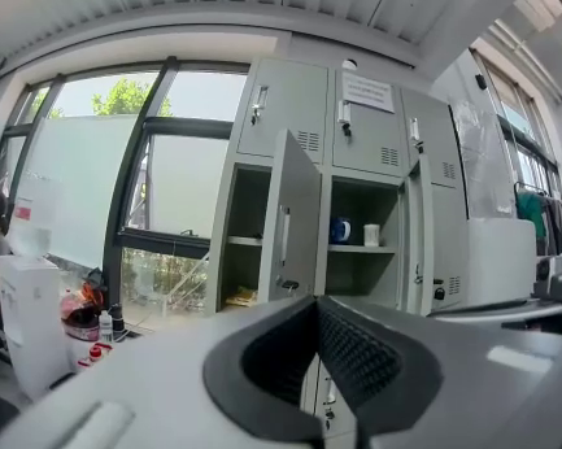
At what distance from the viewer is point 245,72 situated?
1413mm

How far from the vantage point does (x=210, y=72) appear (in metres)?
1.430

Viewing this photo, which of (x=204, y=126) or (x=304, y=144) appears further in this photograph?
(x=204, y=126)

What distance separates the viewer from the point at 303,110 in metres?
0.575

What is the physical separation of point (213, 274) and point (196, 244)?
77.2cm

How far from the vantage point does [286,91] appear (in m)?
0.579

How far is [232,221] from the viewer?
601 mm

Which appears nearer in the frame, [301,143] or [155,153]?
[301,143]

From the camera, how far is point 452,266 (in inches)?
21.35

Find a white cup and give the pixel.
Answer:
(370,235)

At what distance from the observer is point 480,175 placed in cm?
60.4

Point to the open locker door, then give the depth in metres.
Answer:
(290, 217), 0.367 metres

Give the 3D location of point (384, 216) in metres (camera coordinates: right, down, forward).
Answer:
(0.389, -0.026, 0.669)

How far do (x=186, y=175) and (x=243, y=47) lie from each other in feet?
3.674

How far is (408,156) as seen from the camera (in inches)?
22.66

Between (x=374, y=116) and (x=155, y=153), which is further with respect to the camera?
(x=155, y=153)

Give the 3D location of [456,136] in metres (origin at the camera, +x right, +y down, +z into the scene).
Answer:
(0.787, -0.391, 0.614)

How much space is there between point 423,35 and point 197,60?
6.714ft

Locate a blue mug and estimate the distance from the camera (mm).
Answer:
[339, 230], 612 mm

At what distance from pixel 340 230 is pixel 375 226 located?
0.424 feet
